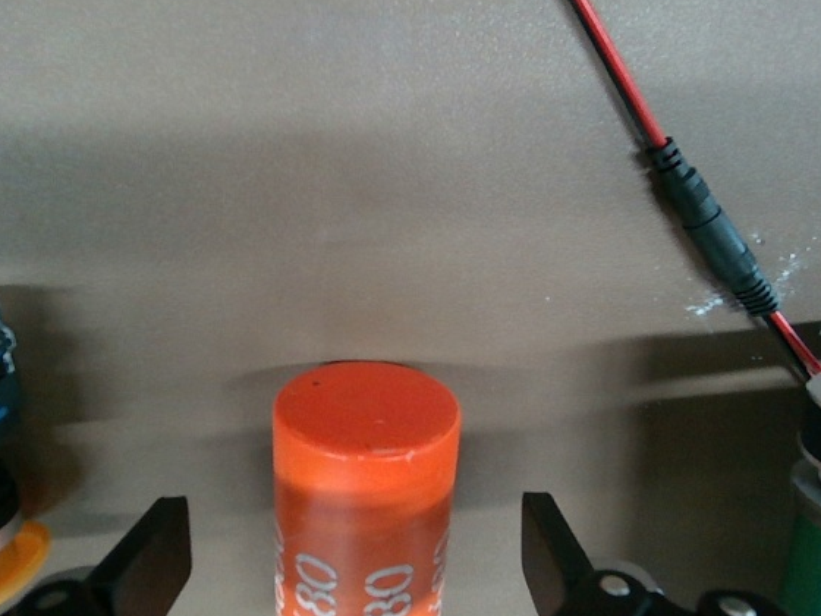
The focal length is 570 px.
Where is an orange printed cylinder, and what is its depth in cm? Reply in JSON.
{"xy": [362, 500], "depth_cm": 12.2}
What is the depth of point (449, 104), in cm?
14.1
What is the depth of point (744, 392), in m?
0.176
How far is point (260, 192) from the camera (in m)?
0.143
